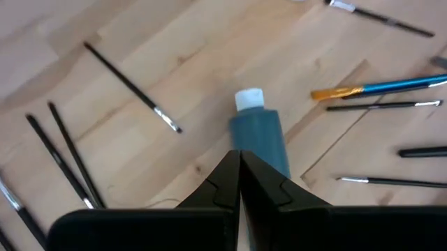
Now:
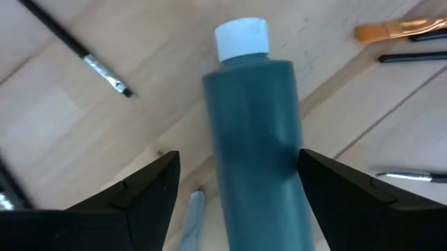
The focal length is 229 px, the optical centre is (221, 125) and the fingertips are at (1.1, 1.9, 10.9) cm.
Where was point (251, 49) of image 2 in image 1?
[254, 104]
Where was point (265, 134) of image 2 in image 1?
[265, 153]
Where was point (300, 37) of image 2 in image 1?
[281, 97]
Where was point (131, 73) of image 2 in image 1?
[182, 118]
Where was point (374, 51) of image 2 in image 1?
[324, 105]
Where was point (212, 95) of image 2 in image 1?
[234, 130]
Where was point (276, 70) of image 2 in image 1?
[269, 115]
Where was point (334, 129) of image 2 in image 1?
[306, 150]
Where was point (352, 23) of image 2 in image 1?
[309, 89]
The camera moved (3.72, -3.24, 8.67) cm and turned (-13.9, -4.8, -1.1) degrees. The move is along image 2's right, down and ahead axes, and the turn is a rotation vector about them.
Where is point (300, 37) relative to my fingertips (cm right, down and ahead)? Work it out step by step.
Match in image 1: (281, 97)
Lens distortion: small
Corrected for the turn = (281, 97) rotated by (13.9, 4.8, 1.1) degrees = (308, 38)
Shift in x = 308 - 300 = 8 px, too small to triangulate
Depth by eye ~ 14.8 cm
Right of the camera = (x - centre x) * depth / focal length = (300 - 221) * 14.8 / 229 = 5.1 cm
Down from the camera = (y - centre y) * depth / focal length = (37 - 125) * 14.8 / 229 = -5.7 cm
Offset = (right, down, depth) - fingertips = (5.1, -5.7, 14.8) - (1.1, 1.9, 10.9) = (4.0, -7.6, 3.9) cm
Between the fingers? no
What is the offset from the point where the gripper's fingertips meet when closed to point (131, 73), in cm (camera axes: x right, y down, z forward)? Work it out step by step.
Match in image 1: (182, 118)
Lens distortion: small
Corrected for the turn = (182, 118) rotated by (13.9, 4.8, 1.1) degrees = (201, 61)
Shift in x = 201 - 131 = 70 px
Pixels from centre = 201 - 221 = -20 px
Depth = (focal length * move right - pixels from centre * move ahead) / shift = (229 * 3.72 - (-20) * 8.67) / 70 = (851.88 - (-173.4)) / 70 = 1025.28 / 70 = 14.6 cm
Right of the camera = (x - centre x) * depth / focal length = (131 - 221) * 14.6 / 229 = -5.7 cm
Down from the camera = (y - centre y) * depth / focal length = (73 - 125) * 14.6 / 229 = -3.3 cm
Offset = (right, down, depth) - fingertips = (-5.7, -3.3, 14.6) - (1.1, 1.9, 10.9) = (-6.8, -5.2, 3.7) cm
Between the fingers? no
